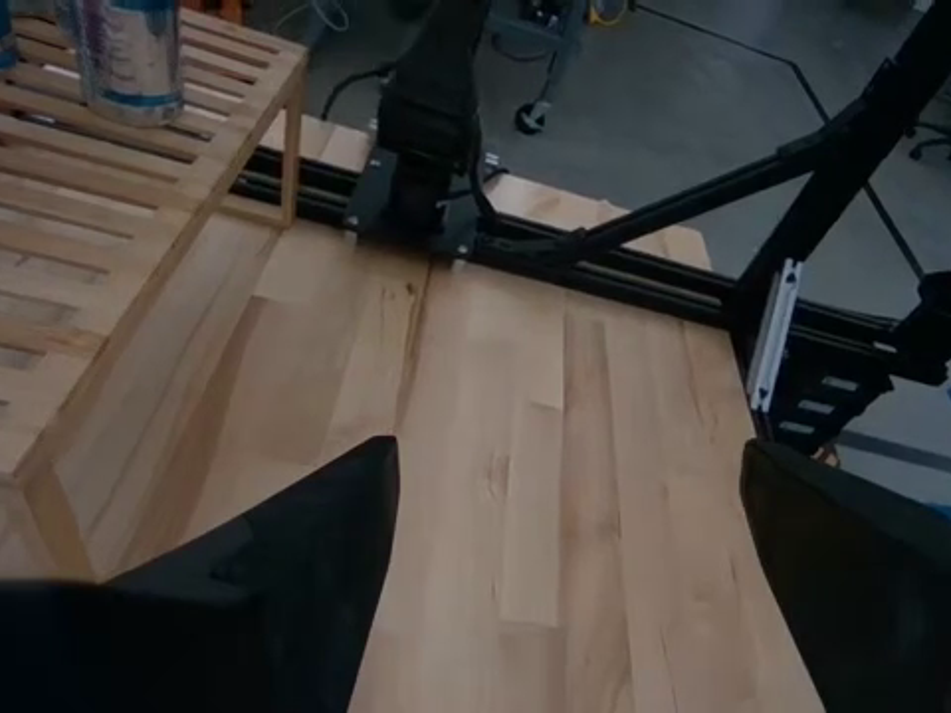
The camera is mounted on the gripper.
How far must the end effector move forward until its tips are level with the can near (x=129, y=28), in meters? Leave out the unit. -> 0.282
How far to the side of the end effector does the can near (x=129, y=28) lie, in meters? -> left by 0.223
